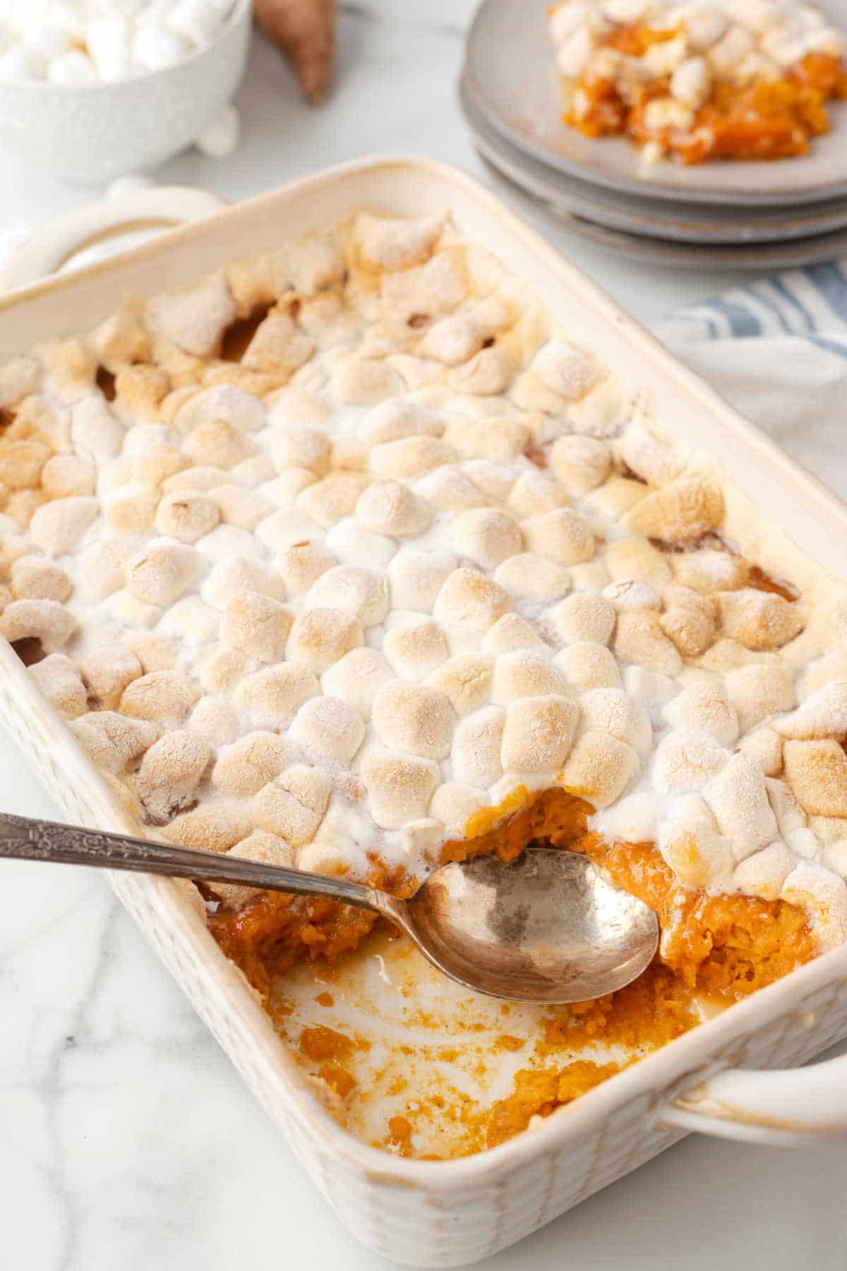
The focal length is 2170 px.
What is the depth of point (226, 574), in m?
0.51
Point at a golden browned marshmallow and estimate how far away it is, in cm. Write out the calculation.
Position in the image: (742, 806)
Endpoints: (732, 755), (751, 854)
Size in the image = sqrt((751 - 732)^2 + (854 - 755)^2) = 101 px
Actual size: about 2.2 cm
Distance from the camera = focal length * actual size / size in the image = 2170 * 2.2 / 101 = 47.3 cm
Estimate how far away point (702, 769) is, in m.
0.48
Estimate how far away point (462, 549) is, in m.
0.52
